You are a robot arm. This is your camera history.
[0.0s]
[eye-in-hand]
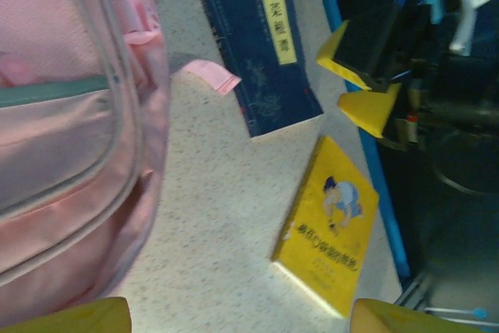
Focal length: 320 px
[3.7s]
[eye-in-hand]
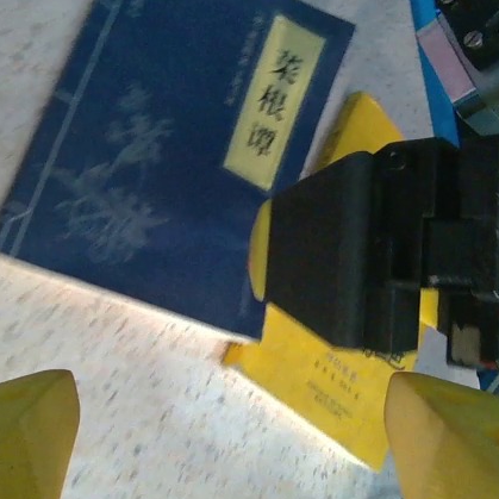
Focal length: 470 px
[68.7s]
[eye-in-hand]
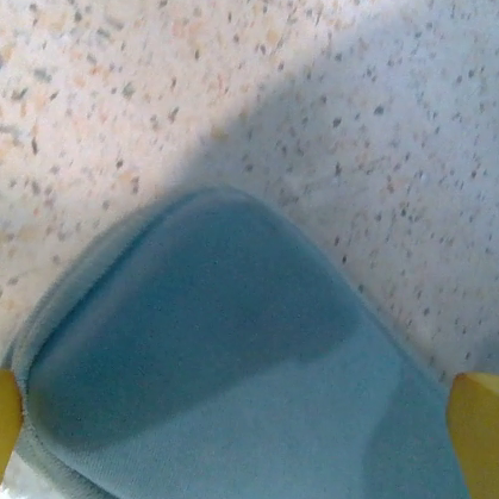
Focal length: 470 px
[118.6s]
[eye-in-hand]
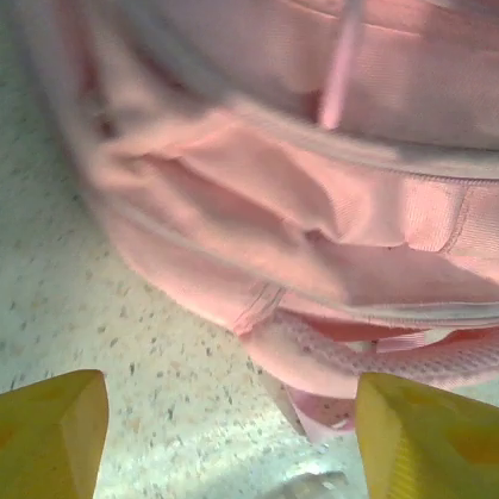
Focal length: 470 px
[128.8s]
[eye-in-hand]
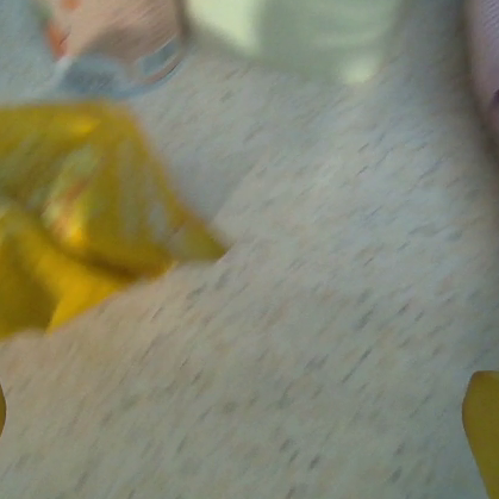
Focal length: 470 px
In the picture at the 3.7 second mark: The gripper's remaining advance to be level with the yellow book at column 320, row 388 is 0.129 meters.
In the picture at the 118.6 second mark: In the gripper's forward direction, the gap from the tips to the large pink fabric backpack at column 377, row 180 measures 0.061 meters.
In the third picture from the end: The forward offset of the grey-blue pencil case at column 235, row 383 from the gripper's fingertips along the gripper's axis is 0.034 meters.
